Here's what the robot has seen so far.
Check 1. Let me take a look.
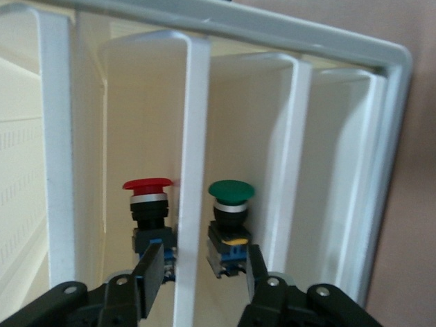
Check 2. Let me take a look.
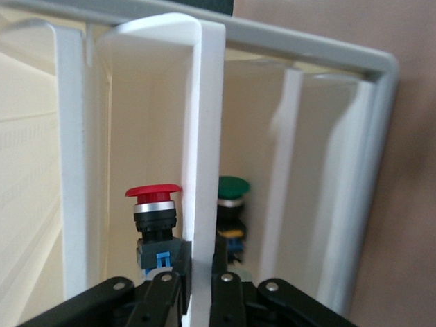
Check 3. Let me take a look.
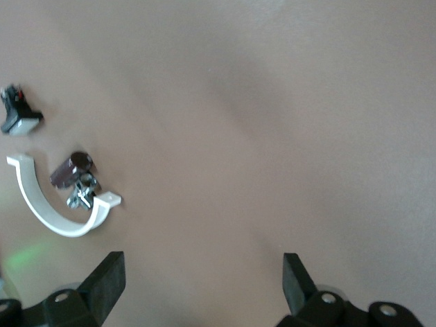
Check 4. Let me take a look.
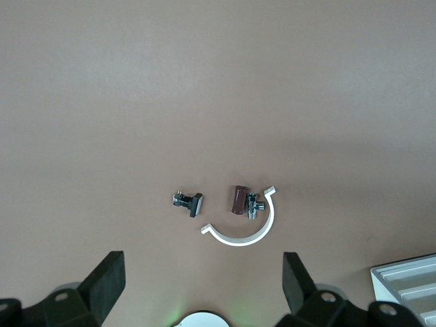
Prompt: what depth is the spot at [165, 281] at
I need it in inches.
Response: It's roughly 27.0 inches from the lens.

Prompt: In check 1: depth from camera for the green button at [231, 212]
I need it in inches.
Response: The camera is 8.4 inches from the green button at [231, 212].

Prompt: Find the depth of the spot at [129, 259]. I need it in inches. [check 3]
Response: 15.3 inches, roughly.

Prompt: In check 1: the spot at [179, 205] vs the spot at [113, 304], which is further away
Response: Probably the spot at [179, 205].

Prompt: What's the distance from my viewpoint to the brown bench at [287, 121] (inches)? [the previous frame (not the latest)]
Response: Roughly 10.2 inches.

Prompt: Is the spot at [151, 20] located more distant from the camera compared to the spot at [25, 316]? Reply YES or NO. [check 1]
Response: YES

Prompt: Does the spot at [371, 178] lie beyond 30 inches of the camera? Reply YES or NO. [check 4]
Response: NO

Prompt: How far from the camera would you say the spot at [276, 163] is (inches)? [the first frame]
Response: It's about 7.3 inches away.

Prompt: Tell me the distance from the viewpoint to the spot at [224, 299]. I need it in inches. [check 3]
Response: It's roughly 13.5 inches from the lens.

